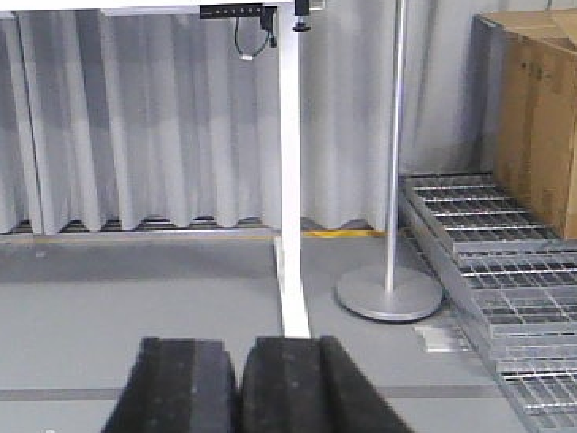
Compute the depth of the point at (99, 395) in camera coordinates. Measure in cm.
168.5 centimetres
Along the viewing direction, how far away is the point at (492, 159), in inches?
101.9 inches
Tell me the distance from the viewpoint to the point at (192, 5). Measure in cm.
148.8 centimetres
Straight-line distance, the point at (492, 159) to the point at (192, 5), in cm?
140.1 centimetres
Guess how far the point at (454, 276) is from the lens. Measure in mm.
1944 millimetres
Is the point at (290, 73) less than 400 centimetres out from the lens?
yes
